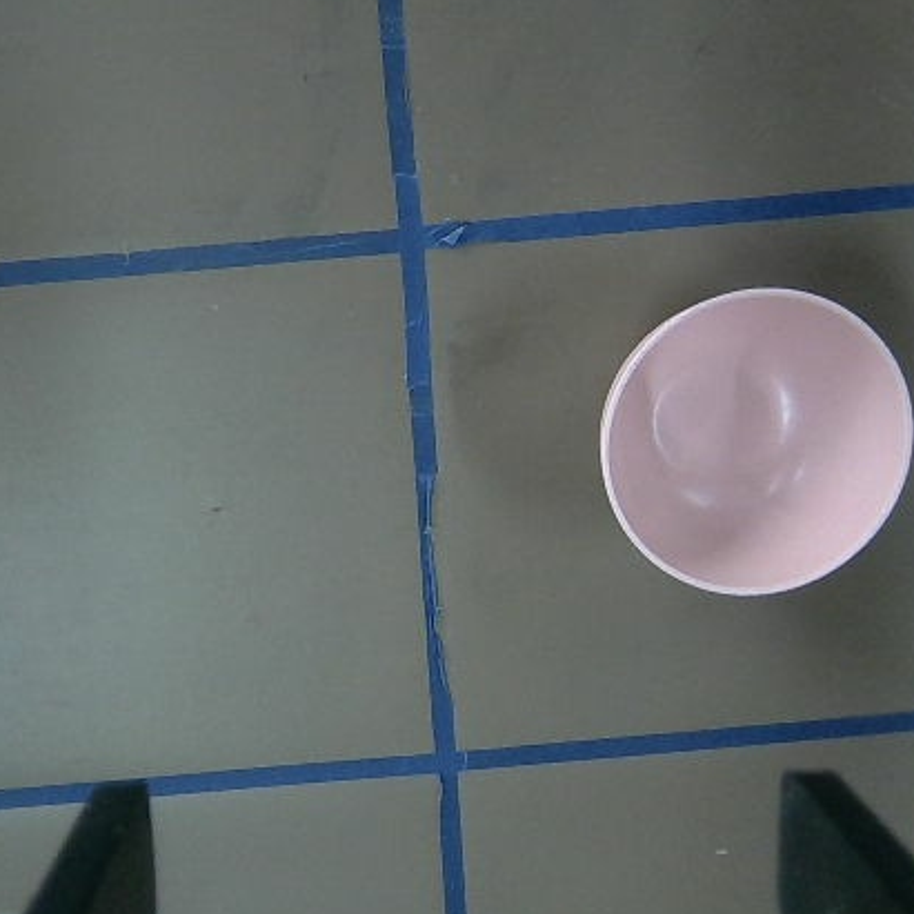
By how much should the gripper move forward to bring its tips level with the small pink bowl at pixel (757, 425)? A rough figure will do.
280 mm.
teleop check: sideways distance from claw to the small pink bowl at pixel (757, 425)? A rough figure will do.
Right 143 mm.
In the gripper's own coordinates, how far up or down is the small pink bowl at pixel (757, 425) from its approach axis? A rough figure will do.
Up 31 mm.
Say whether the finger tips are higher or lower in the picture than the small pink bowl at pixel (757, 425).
Lower.
